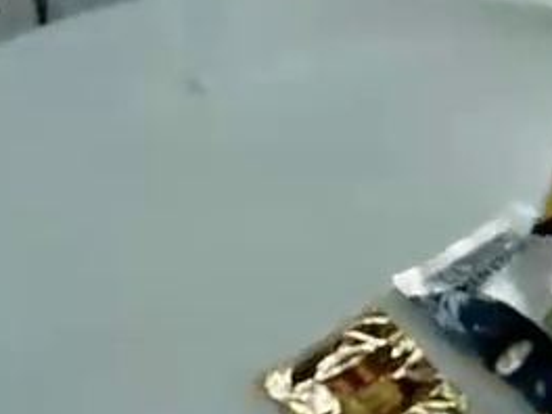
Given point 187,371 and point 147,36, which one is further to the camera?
point 147,36

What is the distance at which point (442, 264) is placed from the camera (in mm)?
212

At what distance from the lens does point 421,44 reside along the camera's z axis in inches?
19.47

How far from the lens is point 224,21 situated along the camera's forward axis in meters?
0.589

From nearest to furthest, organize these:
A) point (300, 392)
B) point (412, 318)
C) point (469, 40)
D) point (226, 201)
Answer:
point (300, 392) < point (412, 318) < point (226, 201) < point (469, 40)

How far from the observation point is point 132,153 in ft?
1.032

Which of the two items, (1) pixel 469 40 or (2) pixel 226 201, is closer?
(2) pixel 226 201

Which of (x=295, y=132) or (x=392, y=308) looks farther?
(x=295, y=132)

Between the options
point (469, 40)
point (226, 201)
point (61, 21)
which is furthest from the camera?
point (61, 21)

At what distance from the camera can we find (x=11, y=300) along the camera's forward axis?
0.210 m

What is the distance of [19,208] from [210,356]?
191mm

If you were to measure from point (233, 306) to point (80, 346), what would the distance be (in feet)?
0.251

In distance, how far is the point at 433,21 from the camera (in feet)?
1.931

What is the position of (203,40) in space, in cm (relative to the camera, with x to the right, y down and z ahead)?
(-9.2, -20.6, 51.8)

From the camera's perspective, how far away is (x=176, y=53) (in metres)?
0.487

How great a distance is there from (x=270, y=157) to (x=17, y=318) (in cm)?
18.7

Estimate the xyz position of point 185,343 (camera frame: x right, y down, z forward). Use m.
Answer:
(-0.041, 0.059, 0.186)

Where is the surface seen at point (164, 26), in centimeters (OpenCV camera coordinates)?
(-16.7, -26.7, 60.1)

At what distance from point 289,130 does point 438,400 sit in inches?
8.76

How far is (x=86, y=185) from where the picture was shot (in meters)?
0.288

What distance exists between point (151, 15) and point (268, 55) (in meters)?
0.329

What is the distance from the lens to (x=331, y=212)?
25.0 cm

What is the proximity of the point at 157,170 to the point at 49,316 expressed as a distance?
12.7 cm
